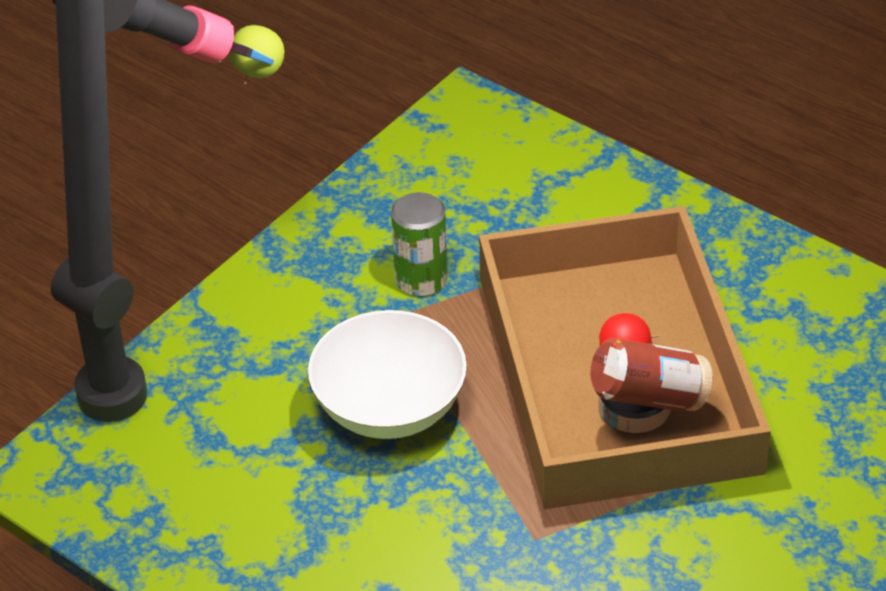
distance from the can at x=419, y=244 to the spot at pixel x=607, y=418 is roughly 0.32 m
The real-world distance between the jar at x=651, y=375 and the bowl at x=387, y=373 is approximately 0.34 m.
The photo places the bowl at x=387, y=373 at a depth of 2.66 m.
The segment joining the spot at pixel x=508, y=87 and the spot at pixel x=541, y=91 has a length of 0.06 m.
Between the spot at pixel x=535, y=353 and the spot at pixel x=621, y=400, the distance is 0.21 m.
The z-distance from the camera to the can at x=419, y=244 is 2.69 m.
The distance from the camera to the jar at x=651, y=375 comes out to 2.49 m.
